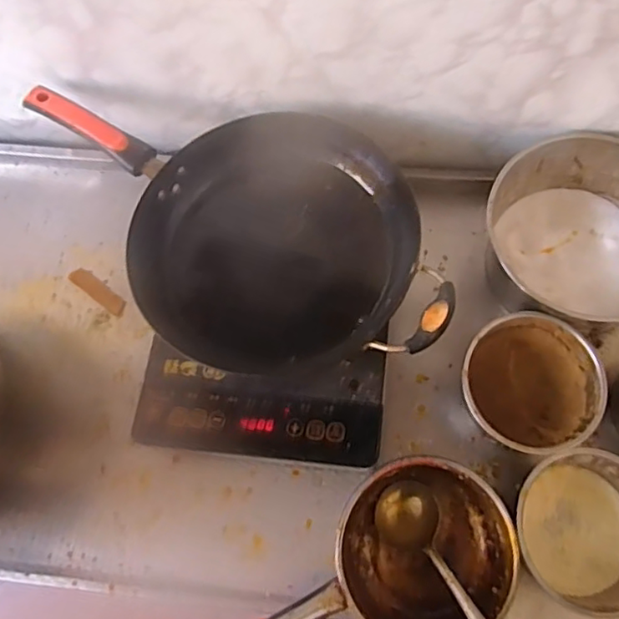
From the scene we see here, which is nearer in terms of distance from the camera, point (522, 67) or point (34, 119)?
point (522, 67)

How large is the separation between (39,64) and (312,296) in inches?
17.07

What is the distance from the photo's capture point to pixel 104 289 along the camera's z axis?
0.84 meters

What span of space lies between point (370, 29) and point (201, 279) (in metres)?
0.34

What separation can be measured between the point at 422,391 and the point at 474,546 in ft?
0.59

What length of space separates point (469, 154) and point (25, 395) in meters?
0.66

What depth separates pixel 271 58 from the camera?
64.1cm

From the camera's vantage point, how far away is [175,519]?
726 mm

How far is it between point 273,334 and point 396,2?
0.38 metres

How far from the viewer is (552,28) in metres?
0.53

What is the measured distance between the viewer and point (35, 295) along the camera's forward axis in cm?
84.3

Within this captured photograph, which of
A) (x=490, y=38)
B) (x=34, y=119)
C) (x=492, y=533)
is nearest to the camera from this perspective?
(x=490, y=38)

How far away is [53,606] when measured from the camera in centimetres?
127.2

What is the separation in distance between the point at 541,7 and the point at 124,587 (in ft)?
2.48

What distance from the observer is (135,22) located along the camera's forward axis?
0.61 metres

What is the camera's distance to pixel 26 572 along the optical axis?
2.394 ft

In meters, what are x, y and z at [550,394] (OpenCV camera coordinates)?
(0.286, 0.100, 0.689)

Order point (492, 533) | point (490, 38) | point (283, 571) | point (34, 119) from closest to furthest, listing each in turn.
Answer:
point (490, 38) < point (492, 533) < point (283, 571) < point (34, 119)

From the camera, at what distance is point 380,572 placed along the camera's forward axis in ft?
2.18

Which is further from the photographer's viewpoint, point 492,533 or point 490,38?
point 492,533

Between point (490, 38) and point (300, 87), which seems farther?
point (300, 87)

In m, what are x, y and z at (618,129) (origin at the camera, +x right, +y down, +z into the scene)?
(0.371, -0.215, 0.663)

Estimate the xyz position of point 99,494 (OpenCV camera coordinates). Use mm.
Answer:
(-245, 215, 745)
